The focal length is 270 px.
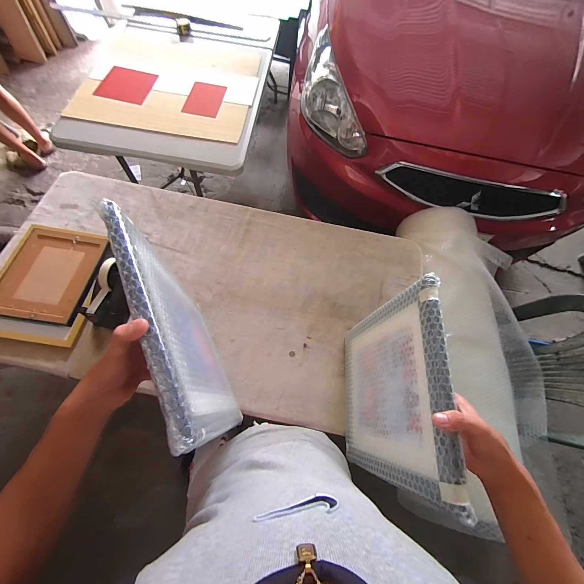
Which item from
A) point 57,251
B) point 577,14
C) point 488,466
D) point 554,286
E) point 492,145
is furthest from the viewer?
point 554,286

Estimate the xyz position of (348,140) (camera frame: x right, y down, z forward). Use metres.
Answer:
(0.246, -0.658, 1.156)

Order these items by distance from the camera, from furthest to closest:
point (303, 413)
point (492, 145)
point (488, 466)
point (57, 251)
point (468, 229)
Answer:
point (492, 145), point (468, 229), point (57, 251), point (303, 413), point (488, 466)

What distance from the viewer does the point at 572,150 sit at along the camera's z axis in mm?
1257

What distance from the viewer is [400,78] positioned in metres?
1.025

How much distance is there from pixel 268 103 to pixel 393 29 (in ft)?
4.750

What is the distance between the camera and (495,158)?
1.499 m

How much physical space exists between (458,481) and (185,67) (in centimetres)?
162.5

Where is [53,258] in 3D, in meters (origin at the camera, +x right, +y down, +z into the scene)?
(-0.672, -0.094, 0.749)

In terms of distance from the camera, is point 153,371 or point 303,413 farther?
point 303,413

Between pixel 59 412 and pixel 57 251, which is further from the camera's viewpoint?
pixel 57 251

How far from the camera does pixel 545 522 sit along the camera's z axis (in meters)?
0.286

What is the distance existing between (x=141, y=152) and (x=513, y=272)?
230.0cm

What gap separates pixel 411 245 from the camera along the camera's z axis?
860mm

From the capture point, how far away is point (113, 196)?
0.878 meters

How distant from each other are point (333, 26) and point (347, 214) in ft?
2.527

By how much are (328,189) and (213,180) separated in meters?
0.971

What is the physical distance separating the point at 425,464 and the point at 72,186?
3.925 feet

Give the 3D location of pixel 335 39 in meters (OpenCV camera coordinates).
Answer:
(0.175, -1.016, 1.070)

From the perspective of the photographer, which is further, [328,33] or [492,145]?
[492,145]

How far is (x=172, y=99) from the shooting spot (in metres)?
1.092

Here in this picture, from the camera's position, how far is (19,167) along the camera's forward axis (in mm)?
1785

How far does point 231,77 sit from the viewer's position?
1.186 metres
